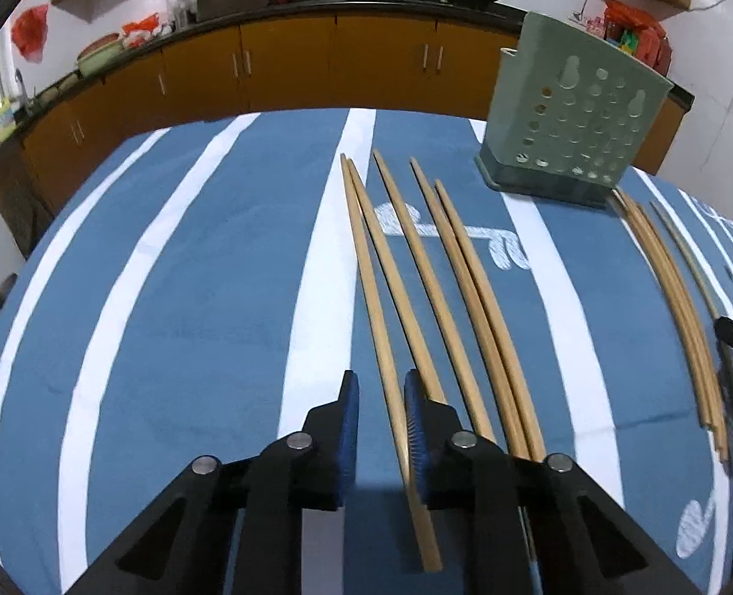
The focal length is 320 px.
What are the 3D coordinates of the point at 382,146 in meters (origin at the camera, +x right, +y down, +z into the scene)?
(0.013, -0.130, 0.249)

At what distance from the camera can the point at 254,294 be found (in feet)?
0.511

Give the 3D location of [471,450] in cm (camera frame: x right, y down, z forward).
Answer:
(2.7, 4.0, 7.2)

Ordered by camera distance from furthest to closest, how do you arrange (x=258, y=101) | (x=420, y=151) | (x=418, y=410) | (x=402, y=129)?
(x=258, y=101), (x=402, y=129), (x=420, y=151), (x=418, y=410)

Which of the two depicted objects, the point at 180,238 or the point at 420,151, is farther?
the point at 420,151

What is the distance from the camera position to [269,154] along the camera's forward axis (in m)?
0.242

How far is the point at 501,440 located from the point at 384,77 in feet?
4.331

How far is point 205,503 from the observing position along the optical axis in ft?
0.173

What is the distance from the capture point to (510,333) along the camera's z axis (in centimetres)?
14.5

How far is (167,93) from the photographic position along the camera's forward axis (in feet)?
3.172

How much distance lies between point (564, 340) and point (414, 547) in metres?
0.125

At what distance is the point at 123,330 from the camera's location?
13.9 cm

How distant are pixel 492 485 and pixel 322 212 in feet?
0.577

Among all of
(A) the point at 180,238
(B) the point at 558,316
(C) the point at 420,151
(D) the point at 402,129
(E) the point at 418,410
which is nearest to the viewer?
(E) the point at 418,410

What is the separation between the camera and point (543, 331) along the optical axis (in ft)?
0.476

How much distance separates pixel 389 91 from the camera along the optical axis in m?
1.090

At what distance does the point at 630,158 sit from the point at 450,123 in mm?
187

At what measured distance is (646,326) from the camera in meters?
0.146

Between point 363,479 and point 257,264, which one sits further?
point 257,264

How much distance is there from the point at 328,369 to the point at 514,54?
0.725 ft

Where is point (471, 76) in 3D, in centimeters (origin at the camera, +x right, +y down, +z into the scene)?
(41.9, -91.3, 101.1)

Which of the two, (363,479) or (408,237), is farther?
(408,237)

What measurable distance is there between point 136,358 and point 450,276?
6.88 inches
